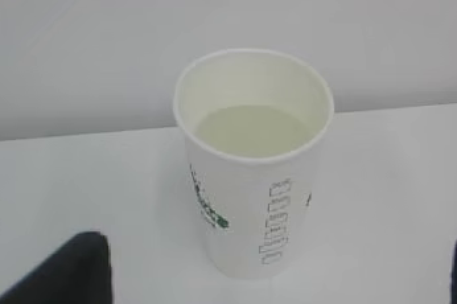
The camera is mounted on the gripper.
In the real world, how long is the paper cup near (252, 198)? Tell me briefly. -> Around 12.9 centimeters, longest side.
